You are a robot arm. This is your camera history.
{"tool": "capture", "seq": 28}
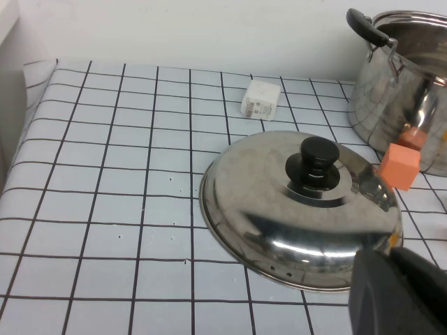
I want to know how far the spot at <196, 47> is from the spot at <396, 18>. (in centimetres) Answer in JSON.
{"result_cm": 30.2}
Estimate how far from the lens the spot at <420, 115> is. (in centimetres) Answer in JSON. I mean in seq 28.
{"result_cm": 51.0}
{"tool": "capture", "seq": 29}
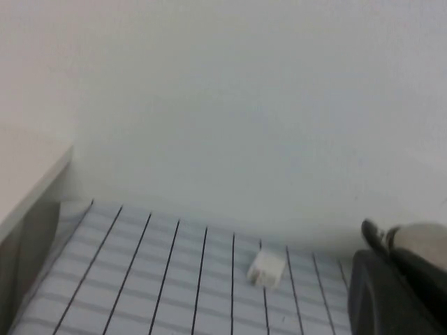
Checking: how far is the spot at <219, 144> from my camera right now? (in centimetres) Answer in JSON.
{"result_cm": 67.3}
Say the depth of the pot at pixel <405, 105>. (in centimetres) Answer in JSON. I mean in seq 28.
{"result_cm": 52.4}
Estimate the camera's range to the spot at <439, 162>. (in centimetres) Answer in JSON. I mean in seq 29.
{"result_cm": 66.0}
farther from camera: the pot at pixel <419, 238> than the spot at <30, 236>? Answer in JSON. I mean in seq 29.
{"result": false}
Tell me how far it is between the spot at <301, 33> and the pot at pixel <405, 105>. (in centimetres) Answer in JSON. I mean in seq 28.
{"result_cm": 23.5}
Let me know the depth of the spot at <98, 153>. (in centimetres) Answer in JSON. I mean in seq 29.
{"result_cm": 69.9}
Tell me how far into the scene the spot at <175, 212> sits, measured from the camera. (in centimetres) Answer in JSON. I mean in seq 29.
{"result_cm": 74.8}
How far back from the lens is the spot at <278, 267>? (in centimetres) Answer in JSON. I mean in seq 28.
{"result_cm": 38.9}
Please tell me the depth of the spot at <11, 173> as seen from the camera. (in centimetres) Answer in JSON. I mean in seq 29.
{"result_cm": 59.5}
